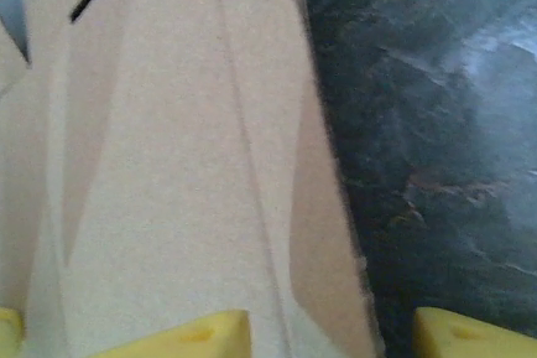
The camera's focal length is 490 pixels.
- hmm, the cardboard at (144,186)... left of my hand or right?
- Hmm, left.
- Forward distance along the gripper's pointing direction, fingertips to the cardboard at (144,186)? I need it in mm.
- Something like 69 mm.
